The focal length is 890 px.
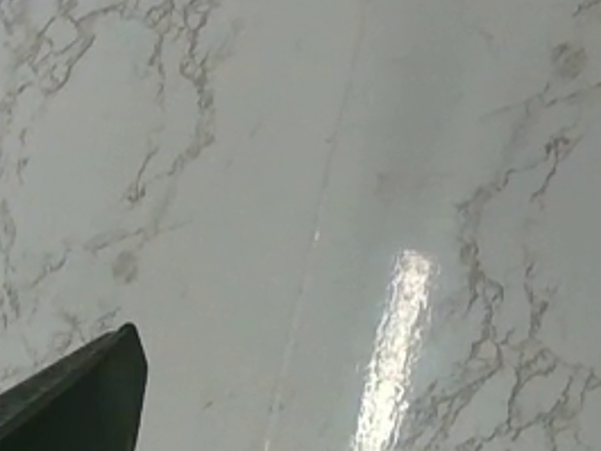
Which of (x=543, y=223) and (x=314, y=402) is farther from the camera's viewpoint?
(x=314, y=402)

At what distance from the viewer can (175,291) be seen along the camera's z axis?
0.36 metres

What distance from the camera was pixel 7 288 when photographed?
39.9 cm

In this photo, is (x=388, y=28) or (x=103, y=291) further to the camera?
(x=103, y=291)

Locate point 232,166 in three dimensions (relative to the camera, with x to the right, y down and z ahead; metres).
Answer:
(-0.026, -0.023, 0.357)

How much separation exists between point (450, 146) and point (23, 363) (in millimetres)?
206

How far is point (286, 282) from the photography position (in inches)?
13.43

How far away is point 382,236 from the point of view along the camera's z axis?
326mm

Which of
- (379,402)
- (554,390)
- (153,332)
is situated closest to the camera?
(554,390)

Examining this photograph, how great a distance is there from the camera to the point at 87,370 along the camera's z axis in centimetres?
12.9

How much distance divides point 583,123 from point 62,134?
221 mm

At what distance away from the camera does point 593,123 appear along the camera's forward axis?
0.974 feet

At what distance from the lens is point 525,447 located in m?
0.30

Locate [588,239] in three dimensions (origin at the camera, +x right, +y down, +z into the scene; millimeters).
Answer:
(98, 5, 294)

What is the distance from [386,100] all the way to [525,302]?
9.1 cm

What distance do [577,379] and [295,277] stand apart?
0.11m

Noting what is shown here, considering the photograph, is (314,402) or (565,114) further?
(314,402)

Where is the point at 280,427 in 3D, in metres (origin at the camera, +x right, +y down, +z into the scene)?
(-0.007, 0.076, 0.336)

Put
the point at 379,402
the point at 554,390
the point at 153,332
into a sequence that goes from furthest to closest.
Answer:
the point at 153,332, the point at 379,402, the point at 554,390

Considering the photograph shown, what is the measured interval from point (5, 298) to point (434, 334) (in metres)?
0.19

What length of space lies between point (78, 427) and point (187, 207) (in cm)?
24.3

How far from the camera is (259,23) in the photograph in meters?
0.36

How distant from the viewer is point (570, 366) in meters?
0.29
